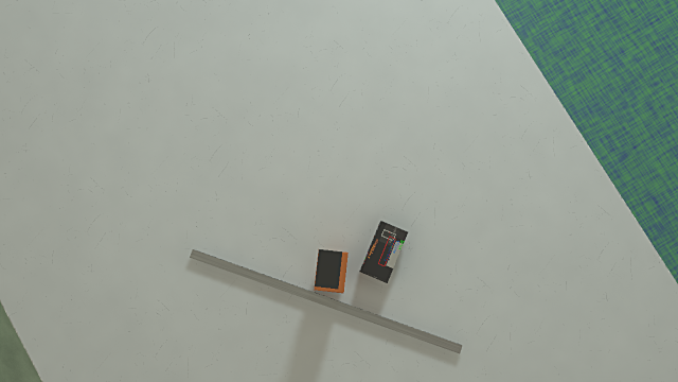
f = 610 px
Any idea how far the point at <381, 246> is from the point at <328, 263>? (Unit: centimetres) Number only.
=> 11.7
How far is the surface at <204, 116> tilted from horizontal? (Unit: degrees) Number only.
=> 0
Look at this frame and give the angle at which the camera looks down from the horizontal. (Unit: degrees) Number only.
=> 84
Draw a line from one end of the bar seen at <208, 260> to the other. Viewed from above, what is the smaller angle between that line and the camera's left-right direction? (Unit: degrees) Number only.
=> 19
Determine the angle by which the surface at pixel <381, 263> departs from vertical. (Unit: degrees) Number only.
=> 90
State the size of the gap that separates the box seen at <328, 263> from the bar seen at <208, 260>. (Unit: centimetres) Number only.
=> 0.9
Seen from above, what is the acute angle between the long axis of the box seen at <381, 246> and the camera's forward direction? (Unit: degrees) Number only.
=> 23
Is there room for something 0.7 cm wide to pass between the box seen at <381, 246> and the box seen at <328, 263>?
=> yes
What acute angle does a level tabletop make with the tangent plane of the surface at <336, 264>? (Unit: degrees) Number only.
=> 0
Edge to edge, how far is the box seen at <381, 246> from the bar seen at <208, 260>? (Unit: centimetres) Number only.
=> 3.4
